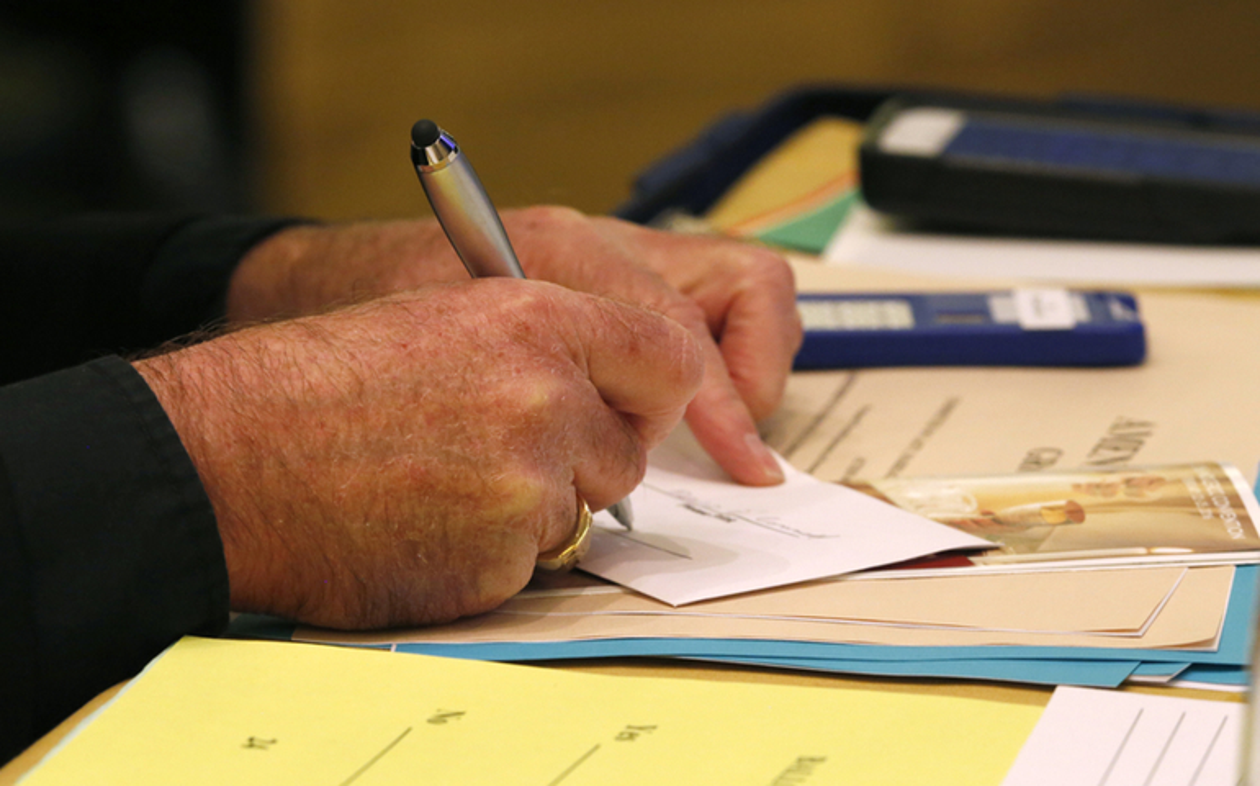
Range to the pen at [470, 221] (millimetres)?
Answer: 487 millimetres
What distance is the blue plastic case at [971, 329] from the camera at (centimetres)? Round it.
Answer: 63 centimetres
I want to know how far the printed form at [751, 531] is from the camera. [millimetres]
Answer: 500 millimetres
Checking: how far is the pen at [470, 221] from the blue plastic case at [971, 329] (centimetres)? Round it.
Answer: 21 centimetres
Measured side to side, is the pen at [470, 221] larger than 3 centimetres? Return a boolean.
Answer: false
